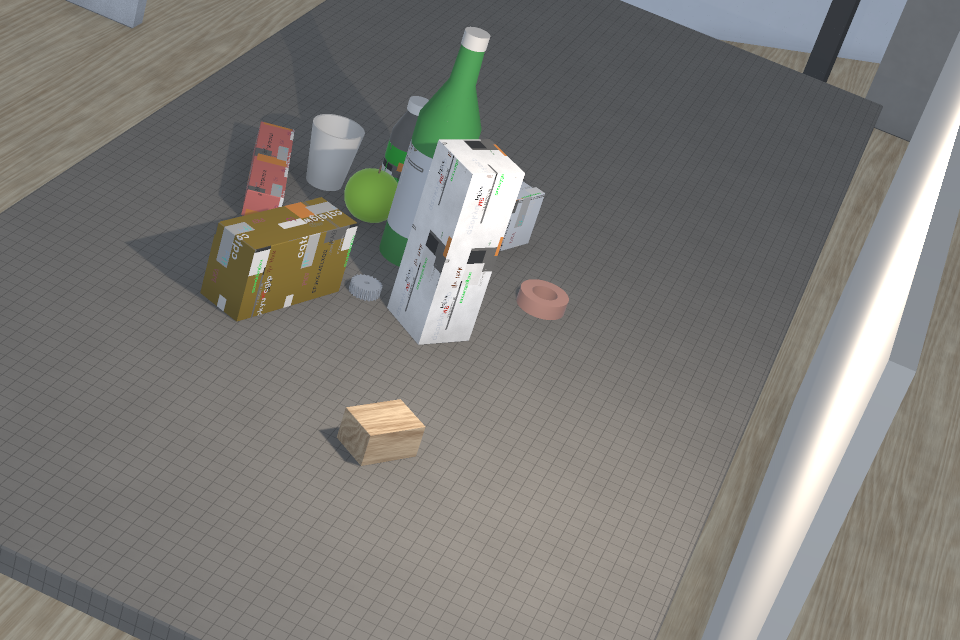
The cup appears at a camera distance of 2.31 m.
The longest measurement of the cup is around 0.10 m.
The physical width of the cup comes out to 0.06 m.
From the image, the width of the roll of tape is estimated at 0.06 m.
The distance from the box at (268, 169) to the roll of tape at (542, 299) is 0.37 m.
